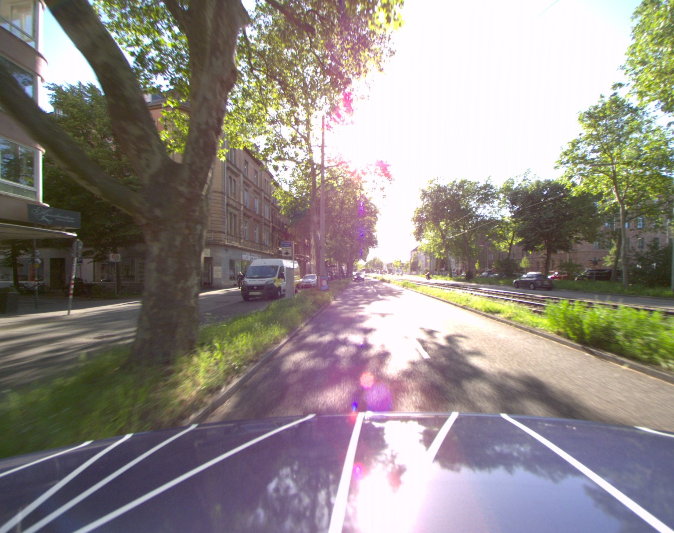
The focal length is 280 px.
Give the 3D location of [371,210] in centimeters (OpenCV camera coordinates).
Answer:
(582, -898, 4439)

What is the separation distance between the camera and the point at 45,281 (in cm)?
2887

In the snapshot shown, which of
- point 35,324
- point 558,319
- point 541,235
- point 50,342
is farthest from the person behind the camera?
point 541,235

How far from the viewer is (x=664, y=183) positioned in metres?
19.9

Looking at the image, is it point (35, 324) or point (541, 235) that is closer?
point (35, 324)

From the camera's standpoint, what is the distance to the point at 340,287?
23983 millimetres

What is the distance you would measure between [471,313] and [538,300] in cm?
717

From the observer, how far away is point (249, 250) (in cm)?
3287

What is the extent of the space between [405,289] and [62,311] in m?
20.6

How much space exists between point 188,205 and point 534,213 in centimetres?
4070

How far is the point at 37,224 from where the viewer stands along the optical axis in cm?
1096

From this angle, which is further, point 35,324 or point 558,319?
point 35,324

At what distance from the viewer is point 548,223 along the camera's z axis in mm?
31377

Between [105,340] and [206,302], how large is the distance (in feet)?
27.3

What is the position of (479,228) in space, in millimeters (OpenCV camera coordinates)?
(22532, -6014, 41867)

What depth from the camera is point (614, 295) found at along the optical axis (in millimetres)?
17899

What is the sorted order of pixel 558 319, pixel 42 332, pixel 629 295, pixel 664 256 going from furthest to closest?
pixel 664 256
pixel 629 295
pixel 42 332
pixel 558 319

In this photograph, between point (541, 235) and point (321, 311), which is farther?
point (541, 235)

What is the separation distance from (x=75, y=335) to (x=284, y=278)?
9020 millimetres

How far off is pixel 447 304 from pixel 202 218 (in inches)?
439

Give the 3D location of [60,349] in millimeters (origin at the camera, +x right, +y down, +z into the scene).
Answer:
(-6420, 1958, 7094)

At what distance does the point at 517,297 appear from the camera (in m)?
15.8

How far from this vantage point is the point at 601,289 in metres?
20.0
